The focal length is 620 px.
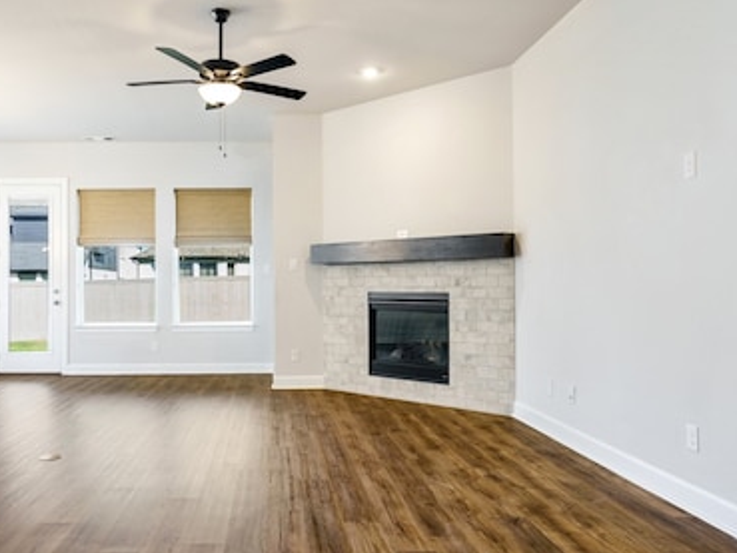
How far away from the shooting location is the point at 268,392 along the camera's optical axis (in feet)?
21.0

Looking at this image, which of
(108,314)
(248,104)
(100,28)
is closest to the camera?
(100,28)

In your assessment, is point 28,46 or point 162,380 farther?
point 162,380

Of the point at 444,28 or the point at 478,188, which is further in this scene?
the point at 478,188

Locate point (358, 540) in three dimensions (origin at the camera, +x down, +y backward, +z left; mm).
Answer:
(1134, -2699, 54)

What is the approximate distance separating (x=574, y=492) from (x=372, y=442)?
144cm

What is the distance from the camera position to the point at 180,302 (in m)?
7.81

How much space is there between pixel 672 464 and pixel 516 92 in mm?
3248

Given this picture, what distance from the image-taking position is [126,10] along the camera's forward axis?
393 cm

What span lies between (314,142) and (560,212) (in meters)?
2.97

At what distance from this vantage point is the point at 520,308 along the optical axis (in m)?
5.38

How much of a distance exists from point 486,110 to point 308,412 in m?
3.06

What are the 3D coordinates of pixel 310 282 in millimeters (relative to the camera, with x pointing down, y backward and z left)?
(62, -6620, 640)

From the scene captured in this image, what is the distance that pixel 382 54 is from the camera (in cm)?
504

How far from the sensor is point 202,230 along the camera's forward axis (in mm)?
7767

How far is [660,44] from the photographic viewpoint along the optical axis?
3497 mm

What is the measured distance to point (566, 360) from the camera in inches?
179

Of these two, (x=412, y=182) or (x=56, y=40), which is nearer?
(x=56, y=40)

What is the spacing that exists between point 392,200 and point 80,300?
4.30m

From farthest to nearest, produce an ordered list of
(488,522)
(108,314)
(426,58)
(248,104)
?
(108,314)
(248,104)
(426,58)
(488,522)

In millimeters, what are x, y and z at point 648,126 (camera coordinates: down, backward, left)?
(-812, -3604, -1488)

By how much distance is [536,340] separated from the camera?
5047 mm

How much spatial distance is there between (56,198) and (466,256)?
530cm
